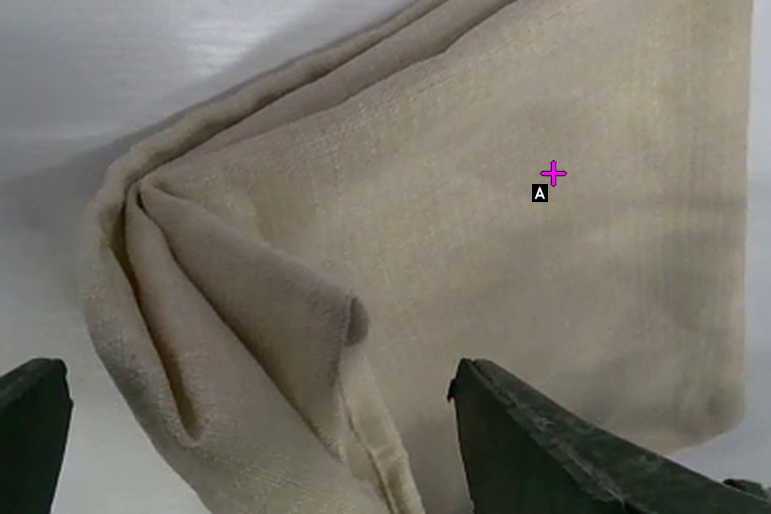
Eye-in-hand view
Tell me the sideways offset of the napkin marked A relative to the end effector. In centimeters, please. 8.4 to the right
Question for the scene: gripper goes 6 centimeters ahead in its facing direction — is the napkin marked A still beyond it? yes
